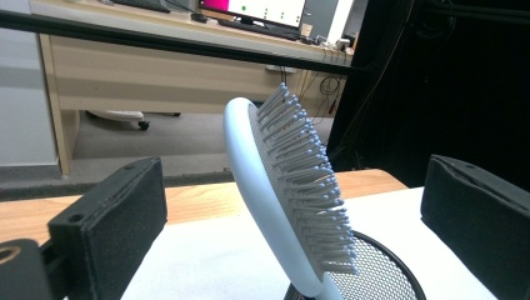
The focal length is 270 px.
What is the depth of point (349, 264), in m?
0.13
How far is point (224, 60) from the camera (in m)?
1.29
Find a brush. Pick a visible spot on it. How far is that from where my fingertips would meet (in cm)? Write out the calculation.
Where the fingertips would meet: at (288, 168), depth ≈ 11.4 cm
Brush: at (280, 165), depth ≈ 11.5 cm
Forward = object depth − fingertip depth = 11.5 − 11.4 = 0.1 cm
Right of the fingertips ≈ -0.3 cm
Down from the fingertips ≈ -0.1 cm
Distance = √(forward² + right² + down²) = √(0.1² + (-0.3)² + (-0.1)²) = 0.3 cm
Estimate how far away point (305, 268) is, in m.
0.13
